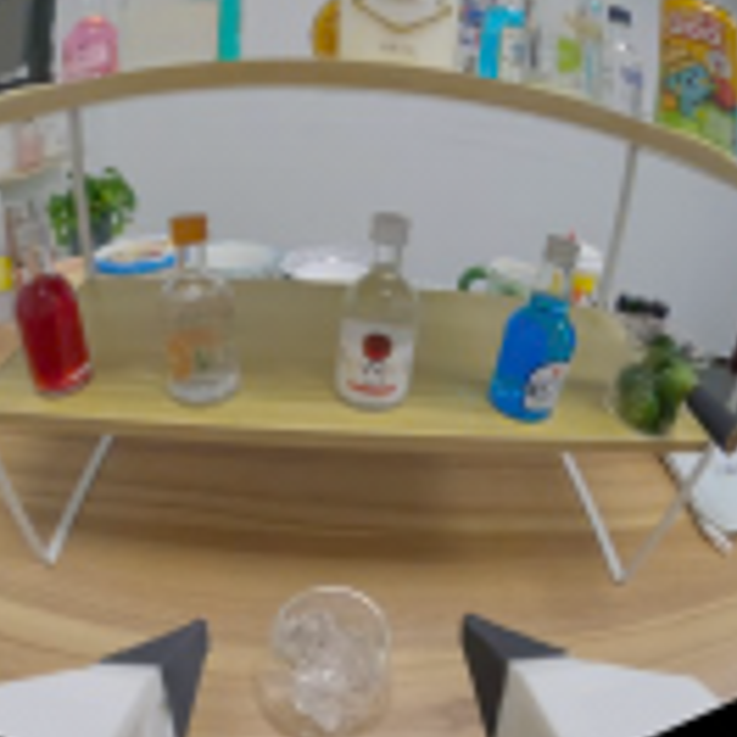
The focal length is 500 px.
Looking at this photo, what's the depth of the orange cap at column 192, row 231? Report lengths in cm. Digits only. 20.8
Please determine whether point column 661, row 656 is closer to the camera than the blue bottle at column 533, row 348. no
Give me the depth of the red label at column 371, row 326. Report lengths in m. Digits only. 0.231
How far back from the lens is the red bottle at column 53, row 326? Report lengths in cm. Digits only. 22.1
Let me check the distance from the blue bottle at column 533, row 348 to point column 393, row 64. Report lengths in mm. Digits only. 153
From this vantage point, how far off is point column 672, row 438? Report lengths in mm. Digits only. 262
